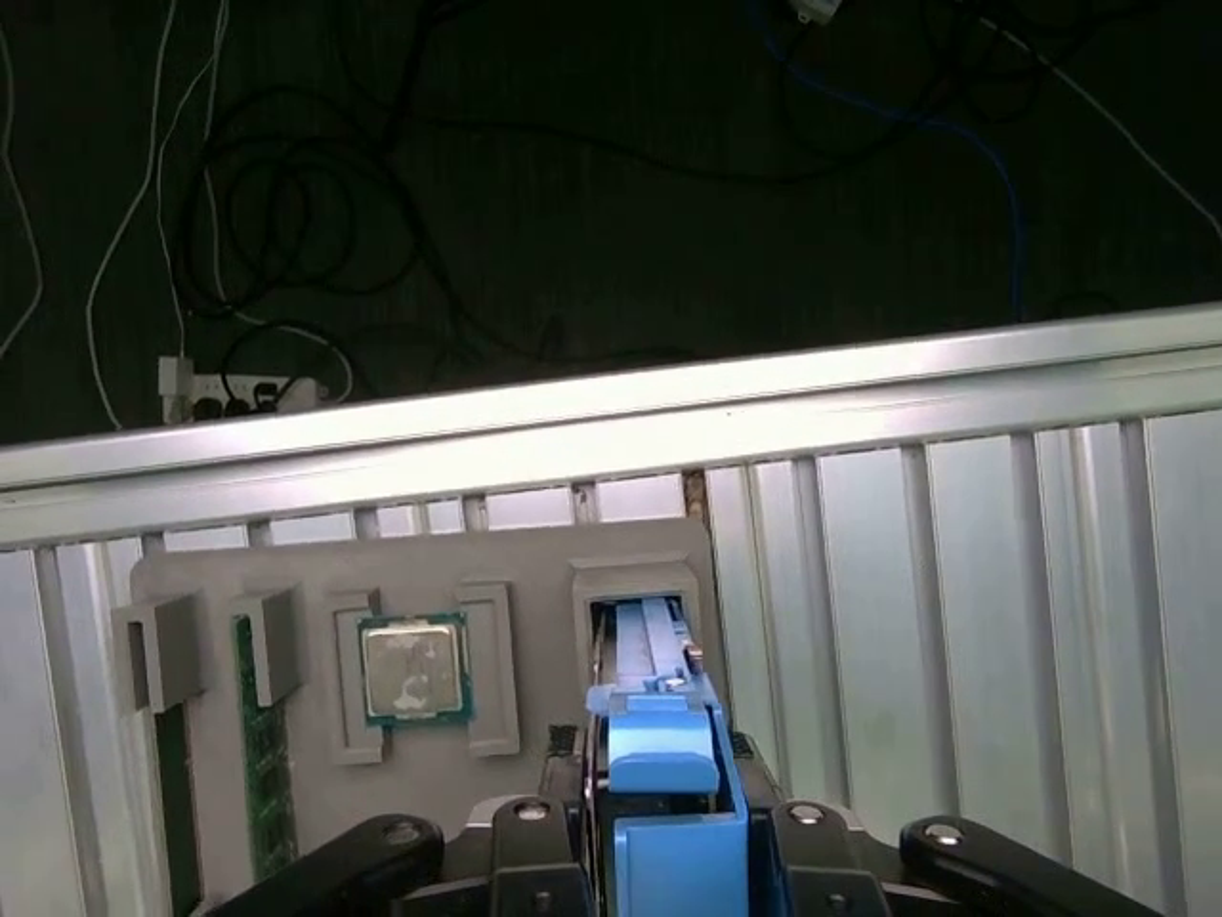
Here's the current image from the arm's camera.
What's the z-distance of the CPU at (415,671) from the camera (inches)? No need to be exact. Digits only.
10
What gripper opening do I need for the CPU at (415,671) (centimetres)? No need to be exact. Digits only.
4
